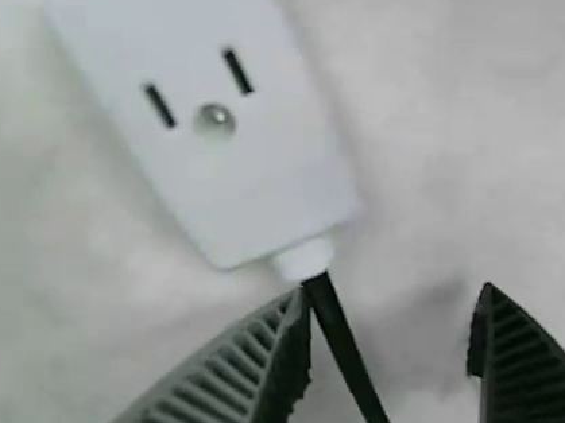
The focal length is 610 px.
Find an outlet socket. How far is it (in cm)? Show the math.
Pixel: (205, 99)
Edges: (124, 138), (303, 57)
Size in the image = sqrt((303 - 124)**2 + (138 - 57)**2) = 196 px
True size ~ 3.3 cm
Distance = focal length * true size / size in the image = 610 * 3.3 / 196 = 10.3 cm
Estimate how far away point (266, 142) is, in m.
0.107
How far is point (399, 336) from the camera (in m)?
0.136
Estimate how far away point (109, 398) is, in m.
0.136
